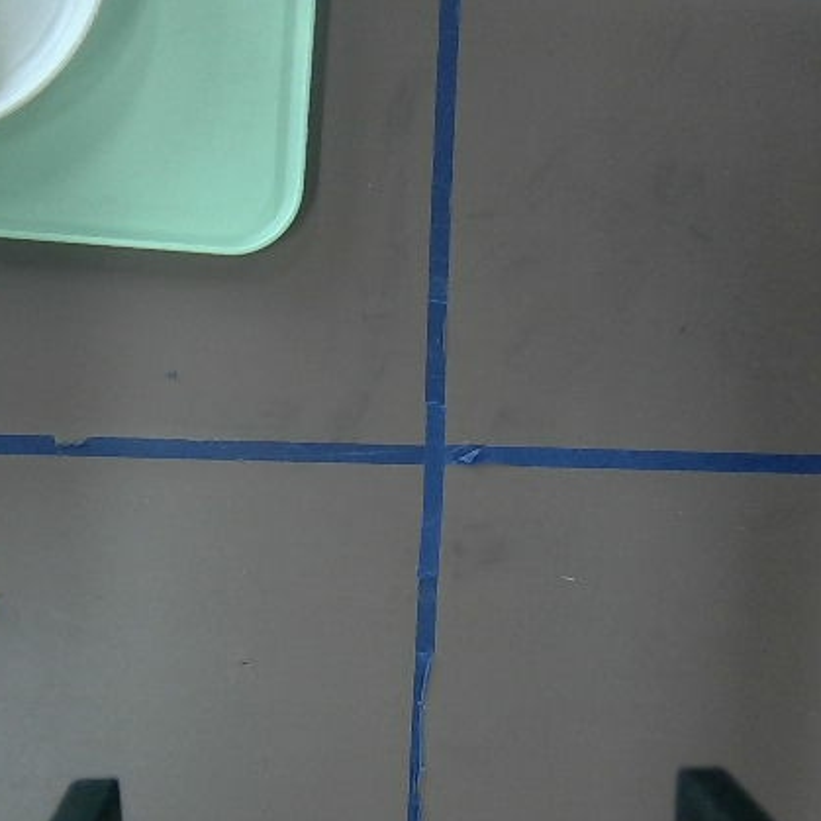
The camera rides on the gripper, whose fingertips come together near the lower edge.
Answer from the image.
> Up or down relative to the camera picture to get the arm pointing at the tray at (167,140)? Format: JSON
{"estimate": "up"}
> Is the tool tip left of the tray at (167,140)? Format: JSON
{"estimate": false}
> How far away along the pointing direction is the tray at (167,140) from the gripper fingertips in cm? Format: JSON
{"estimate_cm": 30.0}
